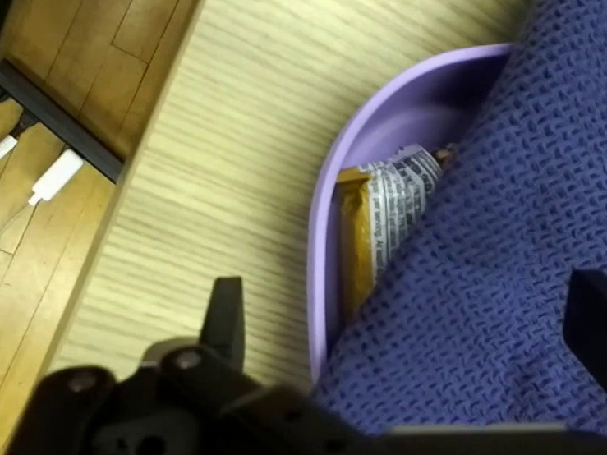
- Figure out whether the spot at pixel (187, 374) or the purple bowl near (318, 252) is nearer the camera. Answer in JSON.
- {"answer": "spot at pixel (187, 374)"}
- Estimate depth: the blue waffle-weave towel near (591, 186). [cm] Answer in JSON.
- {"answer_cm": 18.5}
- The spot at pixel (374, 209) — depth, in cm? Answer in JSON.
- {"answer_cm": 19.4}
- depth of the spot at pixel (296, 267)
[cm] Answer in JSON.
- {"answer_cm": 21.3}
- I'm checking: the spot at pixel (85, 75) further than 40 centimetres from the camera? Answer in JSON.
- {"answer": true}
